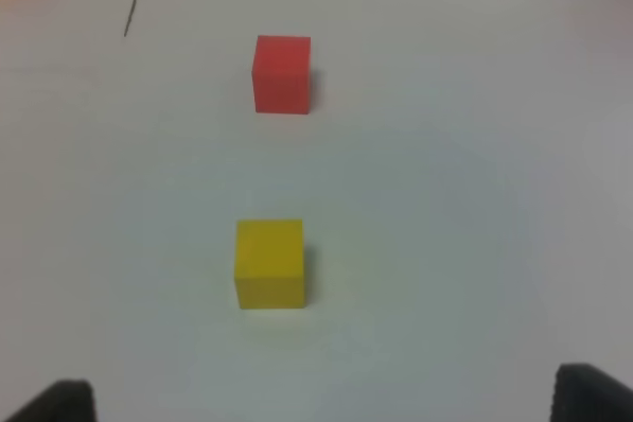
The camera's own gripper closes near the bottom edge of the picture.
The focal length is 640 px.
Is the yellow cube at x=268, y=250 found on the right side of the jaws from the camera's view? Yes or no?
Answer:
No
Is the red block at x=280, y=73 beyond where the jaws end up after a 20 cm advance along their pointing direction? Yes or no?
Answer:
Yes
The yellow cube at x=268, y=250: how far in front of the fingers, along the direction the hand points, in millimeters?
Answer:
231
